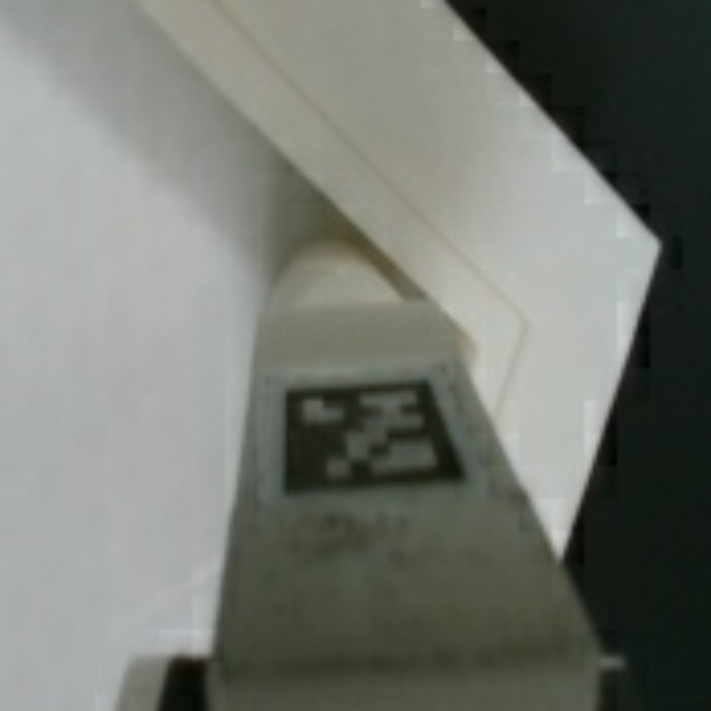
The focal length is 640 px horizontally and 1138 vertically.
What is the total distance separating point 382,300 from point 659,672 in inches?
4.03

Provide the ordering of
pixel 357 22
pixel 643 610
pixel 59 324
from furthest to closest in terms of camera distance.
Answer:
pixel 643 610 > pixel 59 324 > pixel 357 22

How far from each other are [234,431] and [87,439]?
0.031 meters

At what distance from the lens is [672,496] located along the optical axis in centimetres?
16.5

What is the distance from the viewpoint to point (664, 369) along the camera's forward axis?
161 mm

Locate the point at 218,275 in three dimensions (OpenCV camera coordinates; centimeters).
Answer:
(-2.9, -1.0, 13.8)

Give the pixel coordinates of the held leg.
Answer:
[365,435]

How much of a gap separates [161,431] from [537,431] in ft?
0.257

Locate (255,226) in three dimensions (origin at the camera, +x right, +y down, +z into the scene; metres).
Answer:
(-0.022, -0.016, 0.138)

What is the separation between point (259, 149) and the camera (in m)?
0.136

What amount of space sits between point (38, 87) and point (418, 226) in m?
0.077

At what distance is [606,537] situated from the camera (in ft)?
0.536

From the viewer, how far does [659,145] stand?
0.506ft

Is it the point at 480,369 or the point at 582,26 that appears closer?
the point at 480,369

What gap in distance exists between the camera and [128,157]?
132mm

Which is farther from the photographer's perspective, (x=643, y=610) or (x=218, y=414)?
(x=643, y=610)

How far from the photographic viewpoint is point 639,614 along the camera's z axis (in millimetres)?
167

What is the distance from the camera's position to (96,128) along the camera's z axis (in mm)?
130
